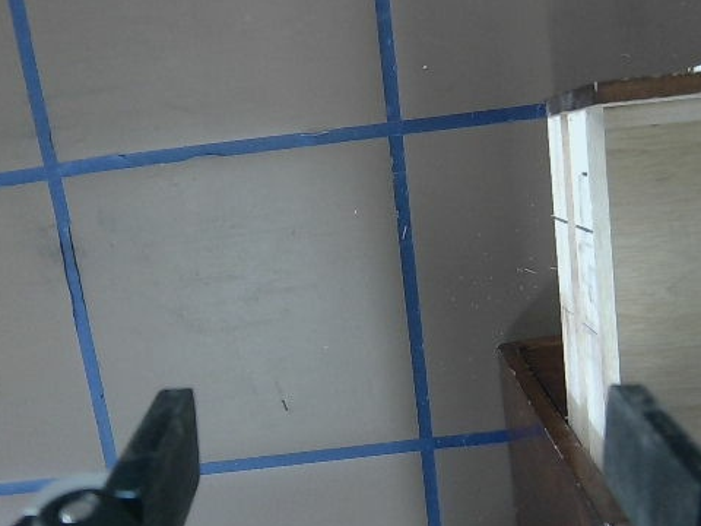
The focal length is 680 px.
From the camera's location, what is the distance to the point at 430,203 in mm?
476

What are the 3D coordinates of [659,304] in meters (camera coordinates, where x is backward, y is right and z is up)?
(-0.364, 0.164, -0.022)

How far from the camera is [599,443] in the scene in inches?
13.35

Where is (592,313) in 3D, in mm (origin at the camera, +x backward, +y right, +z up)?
(-323, 114, -24)

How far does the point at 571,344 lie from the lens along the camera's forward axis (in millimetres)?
364

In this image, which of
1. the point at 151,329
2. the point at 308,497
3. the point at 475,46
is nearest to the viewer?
the point at 475,46

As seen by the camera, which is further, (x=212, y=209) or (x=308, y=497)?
(x=308, y=497)

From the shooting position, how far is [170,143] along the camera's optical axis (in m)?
0.467

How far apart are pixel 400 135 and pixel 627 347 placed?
200mm

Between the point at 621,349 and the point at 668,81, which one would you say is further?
the point at 621,349

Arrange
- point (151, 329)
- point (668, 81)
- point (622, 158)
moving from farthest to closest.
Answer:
point (151, 329) > point (622, 158) > point (668, 81)

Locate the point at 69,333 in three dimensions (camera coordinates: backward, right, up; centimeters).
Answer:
(-50.1, -20.5, -5.1)

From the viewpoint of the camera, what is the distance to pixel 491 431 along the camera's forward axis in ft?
1.698

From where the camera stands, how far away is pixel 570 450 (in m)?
0.352

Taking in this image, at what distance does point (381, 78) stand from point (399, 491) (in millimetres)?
308

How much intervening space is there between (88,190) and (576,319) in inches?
13.09

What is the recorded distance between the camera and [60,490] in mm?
531

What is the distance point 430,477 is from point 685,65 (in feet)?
1.138

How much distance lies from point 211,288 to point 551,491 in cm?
26.1

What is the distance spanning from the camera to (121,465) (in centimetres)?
11.3

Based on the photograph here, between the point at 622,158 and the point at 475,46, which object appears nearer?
the point at 622,158

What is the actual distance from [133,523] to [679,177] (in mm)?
335

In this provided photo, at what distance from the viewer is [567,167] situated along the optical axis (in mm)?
339
